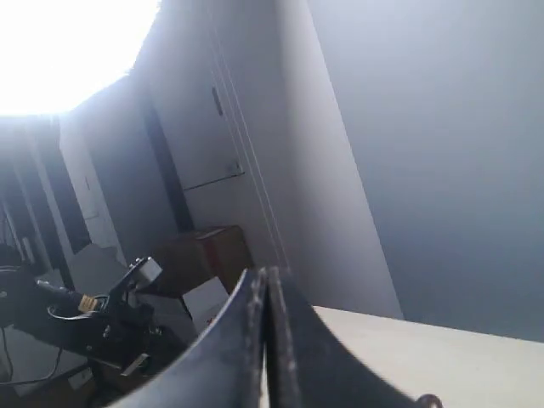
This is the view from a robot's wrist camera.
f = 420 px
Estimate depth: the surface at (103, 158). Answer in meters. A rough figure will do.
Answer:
The surface at (103, 158) sits about 3.19 meters away.
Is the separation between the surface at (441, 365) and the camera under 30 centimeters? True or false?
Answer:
false
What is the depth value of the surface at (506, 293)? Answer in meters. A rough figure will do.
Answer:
It's 1.06 meters away.
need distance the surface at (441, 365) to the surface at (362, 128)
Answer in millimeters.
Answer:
Somewhere around 721 millimeters.
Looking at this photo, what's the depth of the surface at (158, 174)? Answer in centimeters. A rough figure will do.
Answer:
Roughly 273 centimeters from the viewpoint.
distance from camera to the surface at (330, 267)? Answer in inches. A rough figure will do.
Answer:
71 inches from the camera.
